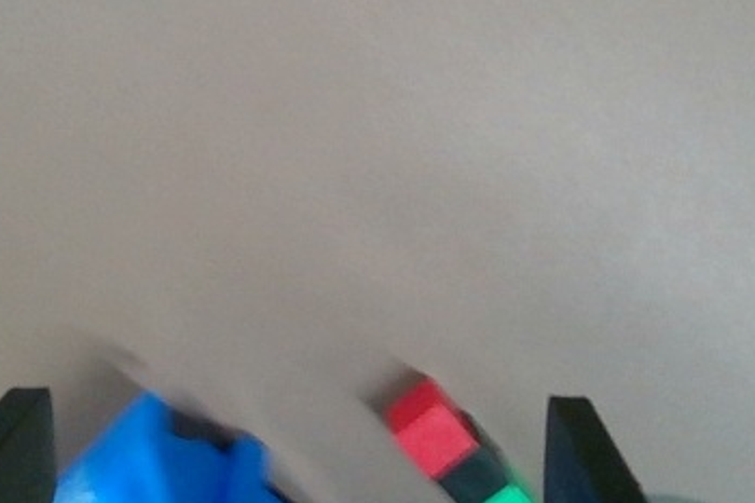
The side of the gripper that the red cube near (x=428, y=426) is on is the right.
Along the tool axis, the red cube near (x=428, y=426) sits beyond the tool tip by 28.6 cm.
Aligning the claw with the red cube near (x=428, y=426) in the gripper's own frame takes 5.1 cm to the right and 12.7 cm down.
